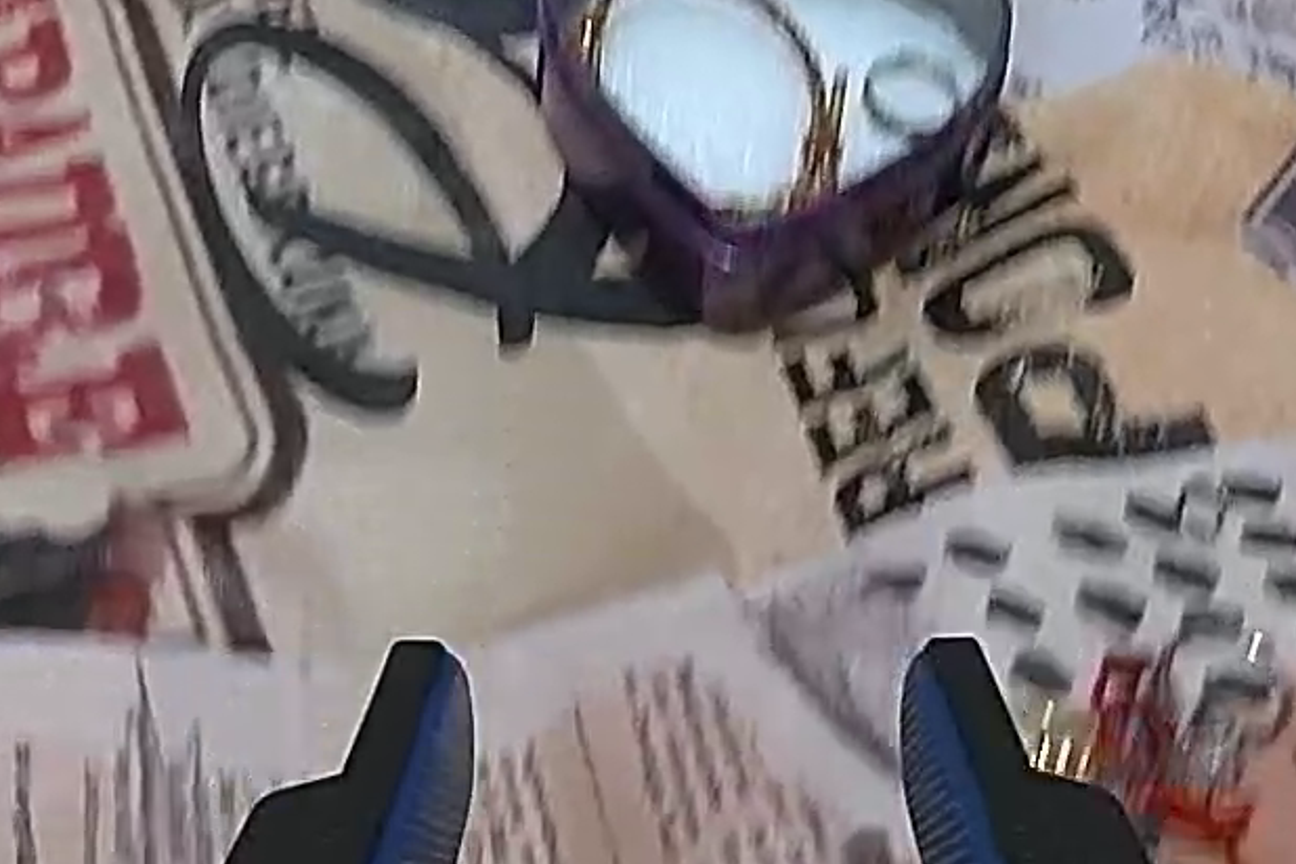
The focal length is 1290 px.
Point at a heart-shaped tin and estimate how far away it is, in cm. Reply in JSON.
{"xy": [764, 95], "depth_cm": 25.9}
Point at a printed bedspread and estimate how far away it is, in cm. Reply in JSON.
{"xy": [135, 313], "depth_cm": 23.1}
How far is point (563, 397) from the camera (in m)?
0.24
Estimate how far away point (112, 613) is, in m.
0.19
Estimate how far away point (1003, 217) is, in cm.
25.7
